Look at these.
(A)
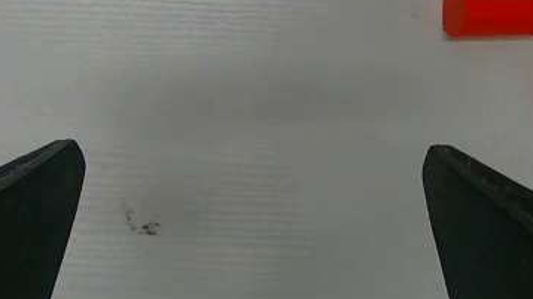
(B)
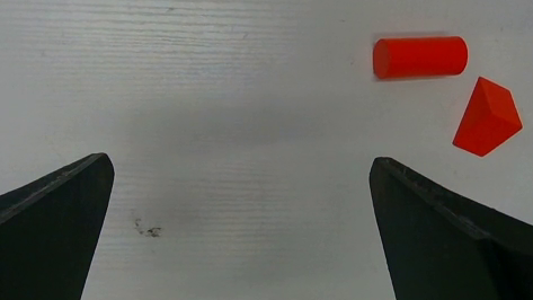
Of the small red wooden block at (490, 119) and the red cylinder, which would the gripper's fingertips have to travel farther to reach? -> The small red wooden block
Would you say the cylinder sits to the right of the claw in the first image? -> Yes
